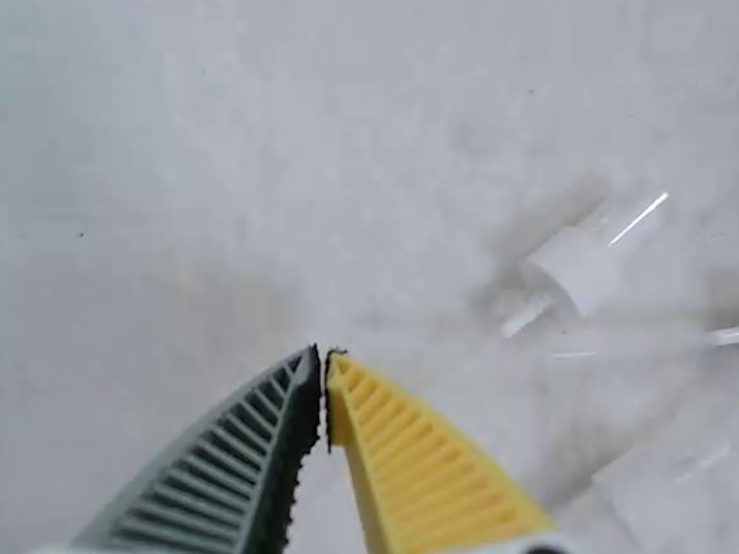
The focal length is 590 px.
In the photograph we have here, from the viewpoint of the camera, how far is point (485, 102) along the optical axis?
186 millimetres

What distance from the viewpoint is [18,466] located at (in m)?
0.18

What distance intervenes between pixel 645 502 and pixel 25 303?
0.20 m

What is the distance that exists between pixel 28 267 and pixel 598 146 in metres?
0.18

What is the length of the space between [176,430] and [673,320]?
0.15 m

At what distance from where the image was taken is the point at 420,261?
0.18m

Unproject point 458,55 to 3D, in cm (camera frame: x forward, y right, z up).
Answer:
(18.9, 2.8, 7.1)

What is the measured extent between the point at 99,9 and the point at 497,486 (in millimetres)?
201

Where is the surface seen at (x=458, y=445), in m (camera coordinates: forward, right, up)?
(0.104, 0.016, -0.029)

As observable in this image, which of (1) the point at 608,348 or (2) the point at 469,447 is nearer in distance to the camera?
(2) the point at 469,447

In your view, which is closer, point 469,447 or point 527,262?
point 469,447

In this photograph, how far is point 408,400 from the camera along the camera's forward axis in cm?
11.7

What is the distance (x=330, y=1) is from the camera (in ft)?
0.64

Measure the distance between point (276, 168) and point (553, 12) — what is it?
4.01 inches

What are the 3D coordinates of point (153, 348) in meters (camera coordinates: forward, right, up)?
(0.182, -0.067, -0.022)

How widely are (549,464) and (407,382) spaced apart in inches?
1.80

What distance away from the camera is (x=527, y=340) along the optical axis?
0.17 m

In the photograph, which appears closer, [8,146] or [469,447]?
[469,447]

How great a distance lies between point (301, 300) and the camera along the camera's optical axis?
0.18 metres

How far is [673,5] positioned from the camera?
0.19 meters

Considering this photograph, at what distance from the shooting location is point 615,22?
18.8cm
